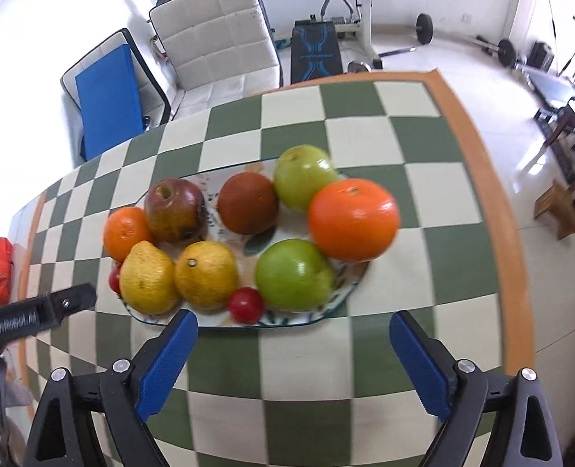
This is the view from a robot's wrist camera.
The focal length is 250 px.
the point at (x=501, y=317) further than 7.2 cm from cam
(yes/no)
yes
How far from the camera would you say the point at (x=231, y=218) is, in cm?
21.0
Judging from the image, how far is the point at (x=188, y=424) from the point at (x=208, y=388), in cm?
5.6
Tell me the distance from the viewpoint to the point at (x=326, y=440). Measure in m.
0.169
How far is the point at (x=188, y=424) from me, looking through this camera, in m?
0.192
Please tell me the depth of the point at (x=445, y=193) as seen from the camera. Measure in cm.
22.7
